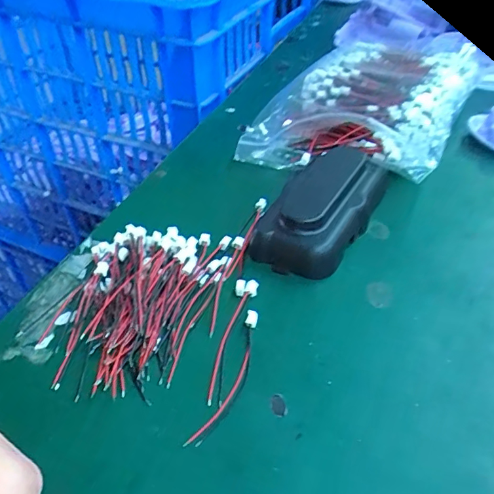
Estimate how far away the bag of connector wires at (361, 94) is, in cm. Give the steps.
Edges: (245, 128), (445, 148)
Actual size ≈ 14.9 cm
Apparent size = sqrt((445 - 245)^2 + (148 - 128)^2) = 201 px
Focal length ≈ 470 px
Distance = focal length * actual size / apparent size = 470 * 14.9 / 201 = 34.8 cm
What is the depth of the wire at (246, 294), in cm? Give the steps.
Edges: (244, 279), (209, 406)
Actual size ≈ 6.3 cm
Apparent size = sqrt((244 - 209)^2 + (406 - 279)^2) = 132 px
Distance = focal length * actual size / apparent size = 470 * 6.3 / 132 = 22.4 cm
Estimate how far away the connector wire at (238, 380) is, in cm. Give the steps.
Edges: (258, 315), (195, 446)
Actual size ≈ 6.5 cm
Apparent size = sqrt((258 - 195)^2 + (446 - 315)^2) = 145 px
Distance = focal length * actual size / apparent size = 470 * 6.5 / 145 = 21.1 cm
